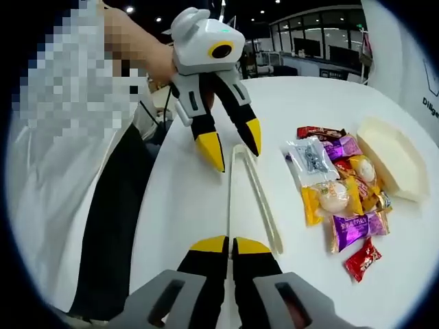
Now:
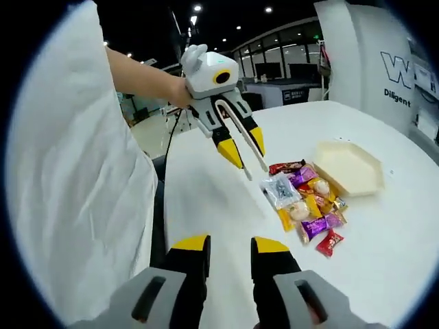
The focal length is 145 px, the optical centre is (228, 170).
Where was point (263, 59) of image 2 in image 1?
[302, 36]
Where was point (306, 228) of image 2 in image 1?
[340, 229]
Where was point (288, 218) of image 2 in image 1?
[315, 206]
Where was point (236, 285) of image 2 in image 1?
hidden
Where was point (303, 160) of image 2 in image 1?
[343, 130]
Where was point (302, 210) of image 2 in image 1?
[339, 196]
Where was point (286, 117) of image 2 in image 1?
[323, 87]
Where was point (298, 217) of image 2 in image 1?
[331, 207]
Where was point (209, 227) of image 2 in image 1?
[197, 193]
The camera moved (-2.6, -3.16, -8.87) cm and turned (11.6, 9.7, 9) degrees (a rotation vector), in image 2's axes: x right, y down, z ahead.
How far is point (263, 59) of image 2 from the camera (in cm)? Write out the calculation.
In image 1: (302, 36)
Lens distortion: too large to triangulate
Estimated depth ≈ 347.5 cm
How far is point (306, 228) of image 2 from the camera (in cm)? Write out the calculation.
In image 1: (340, 229)
Lens distortion: too large to triangulate
Estimated depth ≈ 19.4 cm
